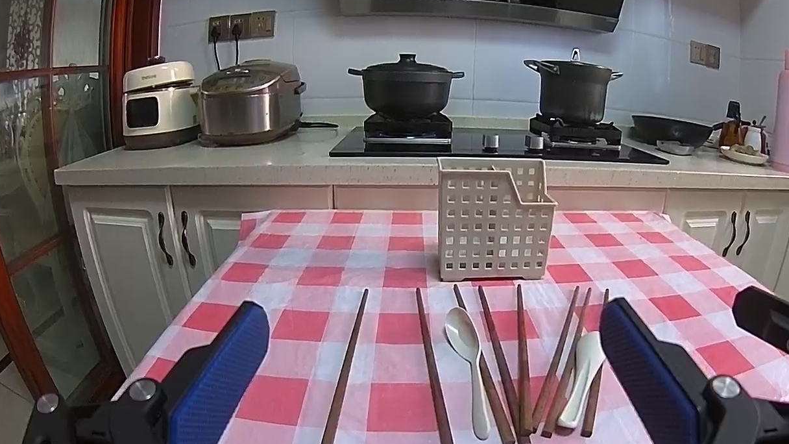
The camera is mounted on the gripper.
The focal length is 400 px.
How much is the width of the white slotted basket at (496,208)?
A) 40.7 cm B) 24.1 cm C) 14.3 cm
C) 14.3 cm
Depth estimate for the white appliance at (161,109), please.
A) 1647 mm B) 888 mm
B) 888 mm
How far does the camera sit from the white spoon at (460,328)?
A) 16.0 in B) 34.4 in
A) 16.0 in
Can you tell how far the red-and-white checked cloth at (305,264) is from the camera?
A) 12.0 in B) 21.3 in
B) 21.3 in
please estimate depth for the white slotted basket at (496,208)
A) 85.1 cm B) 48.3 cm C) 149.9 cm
B) 48.3 cm
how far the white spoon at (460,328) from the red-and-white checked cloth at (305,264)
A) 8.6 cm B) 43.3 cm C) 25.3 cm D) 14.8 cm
C) 25.3 cm
